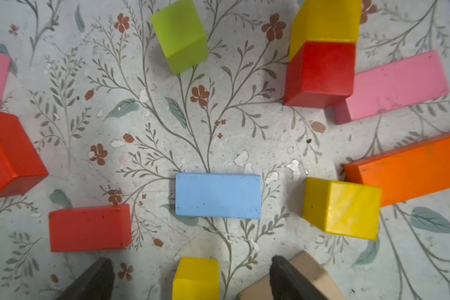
[request] Someone wants to drag the tan cube @ 255,297 to the green block @ 177,23. Do they drag it right or left in the picture?
[reply] left
[request] What 3D move in camera directions (left/right, up/down, forward/back) takes the blue block @ 209,195 to the position of the tan cube @ 255,297? In inches, please.
[reply] 1.2 inches right, 2.6 inches down, 0.1 inches back
[request] The tan cube @ 255,297 doesn't move. Which direction in the frame, up or down, does the green block @ 177,23 have to travel to reach it?
[reply] down
